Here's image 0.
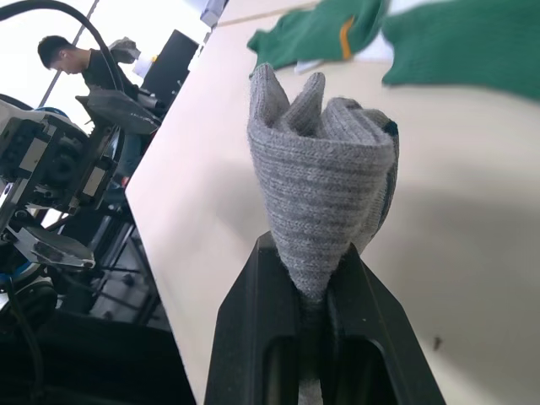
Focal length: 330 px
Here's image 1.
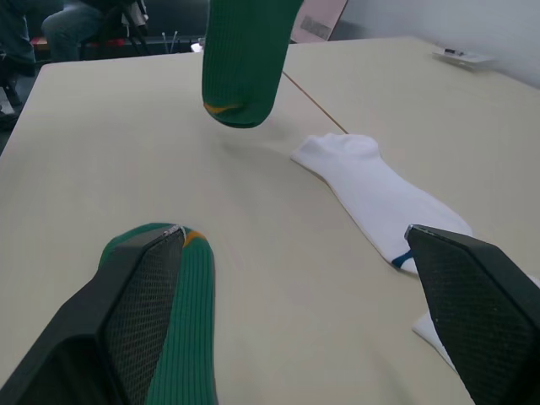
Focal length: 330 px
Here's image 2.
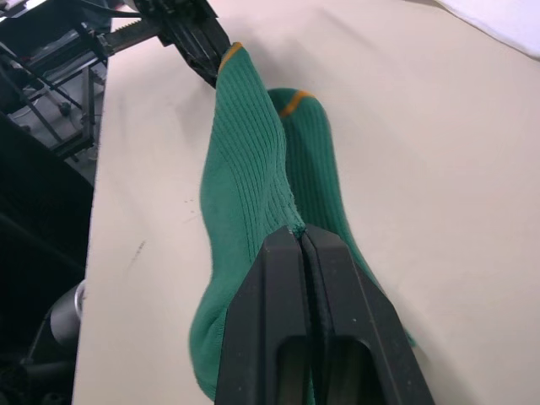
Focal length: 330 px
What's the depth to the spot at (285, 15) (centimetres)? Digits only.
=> 33.1
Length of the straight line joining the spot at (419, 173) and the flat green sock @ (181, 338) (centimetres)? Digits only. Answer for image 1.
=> 29.3
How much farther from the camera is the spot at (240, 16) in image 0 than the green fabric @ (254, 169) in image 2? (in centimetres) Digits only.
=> 43.5
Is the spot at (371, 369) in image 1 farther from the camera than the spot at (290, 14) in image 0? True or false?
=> false
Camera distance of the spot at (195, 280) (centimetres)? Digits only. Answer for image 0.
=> 33.8
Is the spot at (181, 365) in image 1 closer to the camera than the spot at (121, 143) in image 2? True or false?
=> true
